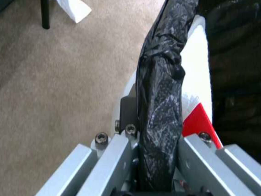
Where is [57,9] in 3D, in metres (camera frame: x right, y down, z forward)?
(-0.290, -0.262, 0.577)

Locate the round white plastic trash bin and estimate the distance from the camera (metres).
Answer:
(195, 72), 0.155 metres

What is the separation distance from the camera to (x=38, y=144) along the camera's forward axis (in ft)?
1.321

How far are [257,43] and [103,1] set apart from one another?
2.200ft

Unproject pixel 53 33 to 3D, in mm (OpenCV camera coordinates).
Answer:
(-281, -177, 535)

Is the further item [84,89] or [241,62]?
[84,89]

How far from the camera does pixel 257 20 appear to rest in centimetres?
16.4

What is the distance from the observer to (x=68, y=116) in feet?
1.513

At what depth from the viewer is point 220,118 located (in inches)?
8.87

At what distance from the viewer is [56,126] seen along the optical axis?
43.7 cm

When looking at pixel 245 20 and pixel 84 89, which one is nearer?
pixel 245 20

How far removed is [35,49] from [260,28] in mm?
565

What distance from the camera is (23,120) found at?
406mm

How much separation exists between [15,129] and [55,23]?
31.6 cm

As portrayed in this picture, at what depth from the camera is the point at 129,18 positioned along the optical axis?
746mm

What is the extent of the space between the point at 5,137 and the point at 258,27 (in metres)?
0.526

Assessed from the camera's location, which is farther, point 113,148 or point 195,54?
point 195,54

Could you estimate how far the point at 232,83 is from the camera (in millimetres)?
206
